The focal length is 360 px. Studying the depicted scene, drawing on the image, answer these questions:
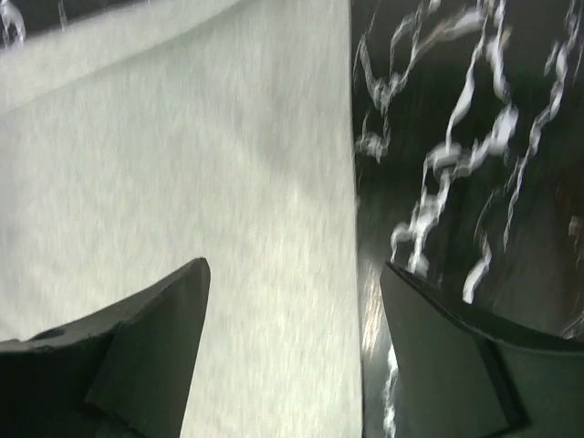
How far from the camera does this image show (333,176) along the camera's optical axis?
0.781 feet

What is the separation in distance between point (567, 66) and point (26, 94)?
375 mm

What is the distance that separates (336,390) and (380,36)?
0.25 meters

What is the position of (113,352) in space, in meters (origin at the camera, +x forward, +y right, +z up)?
(0.073, -0.037, -0.027)

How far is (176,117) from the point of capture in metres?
0.26

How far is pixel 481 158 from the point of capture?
21.3cm

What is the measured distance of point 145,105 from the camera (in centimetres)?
26.0

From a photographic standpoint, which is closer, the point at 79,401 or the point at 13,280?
the point at 79,401

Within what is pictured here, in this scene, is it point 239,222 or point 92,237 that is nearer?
point 239,222

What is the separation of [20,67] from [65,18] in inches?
2.30

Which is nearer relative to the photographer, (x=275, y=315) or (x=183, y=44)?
(x=183, y=44)

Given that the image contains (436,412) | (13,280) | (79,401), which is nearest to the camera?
(79,401)

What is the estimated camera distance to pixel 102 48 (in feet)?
0.84

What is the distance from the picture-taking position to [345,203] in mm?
240

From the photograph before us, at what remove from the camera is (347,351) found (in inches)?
10.49

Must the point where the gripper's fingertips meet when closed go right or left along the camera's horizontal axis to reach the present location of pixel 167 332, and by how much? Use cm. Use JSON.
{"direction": "left", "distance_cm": 3.5}

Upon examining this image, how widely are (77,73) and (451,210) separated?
0.29m

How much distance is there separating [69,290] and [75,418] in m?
0.31

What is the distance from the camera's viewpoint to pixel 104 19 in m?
0.25

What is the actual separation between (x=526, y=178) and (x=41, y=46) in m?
0.35

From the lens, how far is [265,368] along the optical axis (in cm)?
28.8

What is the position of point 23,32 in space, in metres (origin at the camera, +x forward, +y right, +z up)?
(0.271, -0.208, 0.146)

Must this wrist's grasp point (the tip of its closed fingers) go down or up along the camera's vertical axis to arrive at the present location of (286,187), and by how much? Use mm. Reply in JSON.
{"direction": "up", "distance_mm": 44}

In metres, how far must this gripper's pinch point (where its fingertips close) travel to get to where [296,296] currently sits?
0.12

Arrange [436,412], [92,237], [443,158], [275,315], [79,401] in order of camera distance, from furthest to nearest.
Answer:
[92,237] → [275,315] → [443,158] → [436,412] → [79,401]

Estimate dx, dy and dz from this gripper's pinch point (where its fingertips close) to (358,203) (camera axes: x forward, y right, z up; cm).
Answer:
(8.9, 4.3, 3.3)

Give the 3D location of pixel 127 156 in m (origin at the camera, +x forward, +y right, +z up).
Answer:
(0.274, -0.130, 0.051)
